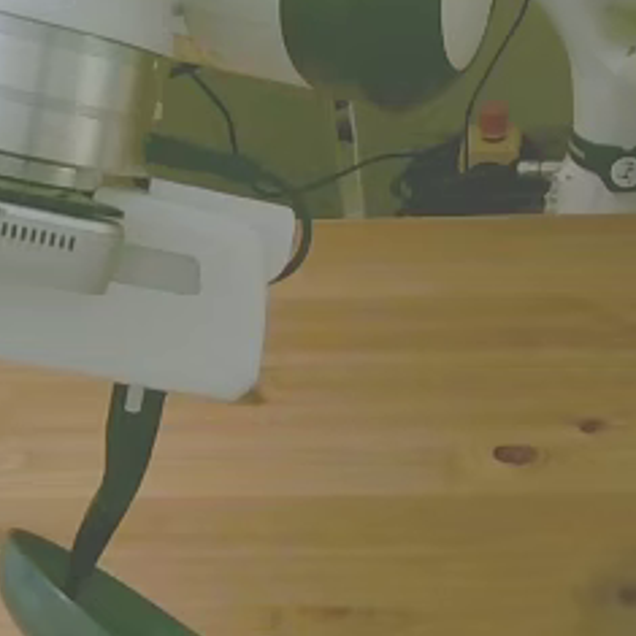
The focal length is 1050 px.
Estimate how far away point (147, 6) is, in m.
0.38
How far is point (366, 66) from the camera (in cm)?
40.8
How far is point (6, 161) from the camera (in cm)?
37.0
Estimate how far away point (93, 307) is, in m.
0.39
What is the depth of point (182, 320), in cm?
40.0
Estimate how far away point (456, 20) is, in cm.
41.1
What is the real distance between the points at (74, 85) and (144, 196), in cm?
4.9
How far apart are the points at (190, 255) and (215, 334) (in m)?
0.03
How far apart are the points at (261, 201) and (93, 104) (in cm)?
7.4
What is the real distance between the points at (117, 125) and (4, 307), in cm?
8.0
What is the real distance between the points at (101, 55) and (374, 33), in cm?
9.9
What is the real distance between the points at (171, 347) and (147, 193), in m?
0.06
